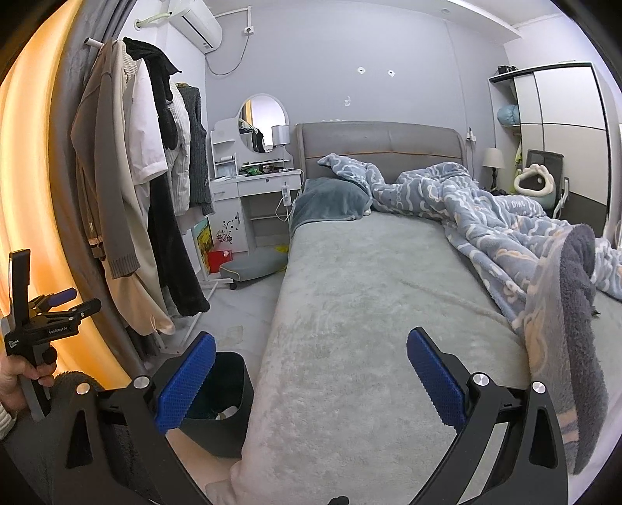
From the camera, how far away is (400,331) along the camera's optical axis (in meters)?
0.378

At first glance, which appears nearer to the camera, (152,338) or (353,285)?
(353,285)

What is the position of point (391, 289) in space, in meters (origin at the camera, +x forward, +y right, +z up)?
(0.507, 0.179, -0.063)

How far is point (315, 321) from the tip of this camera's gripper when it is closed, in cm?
31.8

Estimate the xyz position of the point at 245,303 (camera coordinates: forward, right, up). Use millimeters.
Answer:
(1324, -372, -239)

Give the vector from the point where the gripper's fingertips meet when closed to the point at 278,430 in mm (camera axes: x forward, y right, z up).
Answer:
(107, -41, -170)

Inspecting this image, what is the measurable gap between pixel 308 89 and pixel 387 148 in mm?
862

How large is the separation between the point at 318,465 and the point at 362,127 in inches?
81.79

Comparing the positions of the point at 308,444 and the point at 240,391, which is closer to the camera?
the point at 308,444

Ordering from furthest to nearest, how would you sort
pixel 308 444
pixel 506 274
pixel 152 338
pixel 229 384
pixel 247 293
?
pixel 247 293 > pixel 152 338 > pixel 229 384 > pixel 506 274 > pixel 308 444

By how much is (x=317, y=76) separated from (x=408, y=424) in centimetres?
228.9

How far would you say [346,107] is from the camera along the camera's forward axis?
5.691ft

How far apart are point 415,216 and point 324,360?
980 millimetres

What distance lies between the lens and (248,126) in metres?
1.769

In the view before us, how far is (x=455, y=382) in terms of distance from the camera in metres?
0.064

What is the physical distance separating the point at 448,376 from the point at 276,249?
5.947 ft

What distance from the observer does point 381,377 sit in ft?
0.962

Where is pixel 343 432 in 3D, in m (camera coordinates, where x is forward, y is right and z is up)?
(0.222, 0.037, -0.196)

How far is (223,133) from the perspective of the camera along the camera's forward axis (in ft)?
5.722

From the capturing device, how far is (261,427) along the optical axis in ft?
0.808

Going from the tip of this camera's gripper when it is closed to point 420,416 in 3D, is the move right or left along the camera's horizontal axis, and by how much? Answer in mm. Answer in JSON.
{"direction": "right", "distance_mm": 131}

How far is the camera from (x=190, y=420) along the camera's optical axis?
1.239 feet

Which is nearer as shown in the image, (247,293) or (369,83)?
(247,293)

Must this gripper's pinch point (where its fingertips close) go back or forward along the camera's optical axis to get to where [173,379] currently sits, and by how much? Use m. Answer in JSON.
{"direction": "back", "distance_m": 0.061}

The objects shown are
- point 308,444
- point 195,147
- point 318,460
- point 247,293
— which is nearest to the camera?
point 318,460

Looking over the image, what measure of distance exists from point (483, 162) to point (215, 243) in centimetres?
270.5

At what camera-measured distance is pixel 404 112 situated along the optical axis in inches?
68.14
